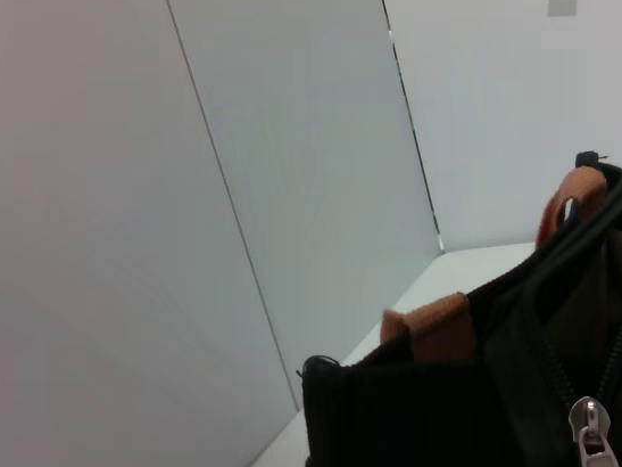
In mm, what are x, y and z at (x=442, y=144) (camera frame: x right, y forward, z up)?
(172, 914, 117)

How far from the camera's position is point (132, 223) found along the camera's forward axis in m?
0.494

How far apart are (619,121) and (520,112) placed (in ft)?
0.361

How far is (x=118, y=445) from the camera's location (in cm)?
46.7

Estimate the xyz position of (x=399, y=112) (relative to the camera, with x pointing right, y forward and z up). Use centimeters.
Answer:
(11.3, 89.5, 15.5)

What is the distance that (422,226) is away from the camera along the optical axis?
927 mm

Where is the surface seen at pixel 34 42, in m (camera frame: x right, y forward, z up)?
(-0.173, 0.439, 0.120)

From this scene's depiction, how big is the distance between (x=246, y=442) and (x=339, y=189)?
0.968ft

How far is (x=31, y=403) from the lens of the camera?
1.360 feet

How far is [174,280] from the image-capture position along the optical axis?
525mm

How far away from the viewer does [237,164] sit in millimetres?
605

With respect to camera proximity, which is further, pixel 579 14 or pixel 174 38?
pixel 579 14

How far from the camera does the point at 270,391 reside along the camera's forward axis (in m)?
0.617

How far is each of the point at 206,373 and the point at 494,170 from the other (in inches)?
20.11

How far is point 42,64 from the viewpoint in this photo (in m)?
0.442

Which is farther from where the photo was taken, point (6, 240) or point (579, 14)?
point (579, 14)

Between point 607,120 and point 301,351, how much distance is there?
45.6 cm

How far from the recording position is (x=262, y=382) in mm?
607

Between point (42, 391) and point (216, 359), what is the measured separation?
0.532 ft

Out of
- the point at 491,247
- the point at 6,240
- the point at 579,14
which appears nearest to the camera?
the point at 6,240

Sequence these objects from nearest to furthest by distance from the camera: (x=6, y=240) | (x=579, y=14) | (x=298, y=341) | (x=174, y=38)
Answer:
1. (x=6, y=240)
2. (x=174, y=38)
3. (x=298, y=341)
4. (x=579, y=14)

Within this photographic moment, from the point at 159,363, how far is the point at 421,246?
49.2cm
